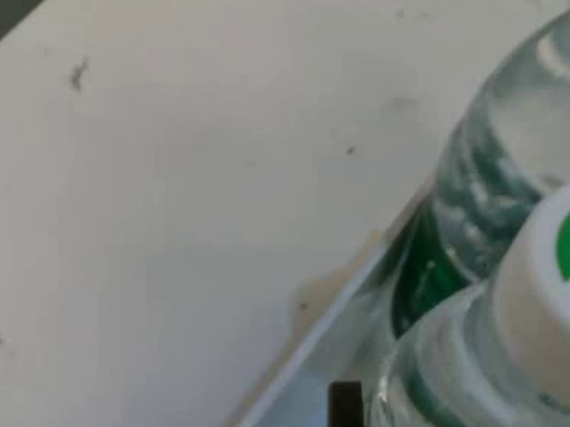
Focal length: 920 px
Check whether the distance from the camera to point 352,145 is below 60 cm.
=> Yes
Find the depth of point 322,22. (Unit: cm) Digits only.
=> 44.9
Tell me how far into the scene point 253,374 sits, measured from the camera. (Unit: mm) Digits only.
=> 333
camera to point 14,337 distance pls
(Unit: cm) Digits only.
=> 33.5
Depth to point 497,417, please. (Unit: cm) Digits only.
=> 13.9
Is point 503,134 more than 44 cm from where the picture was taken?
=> No
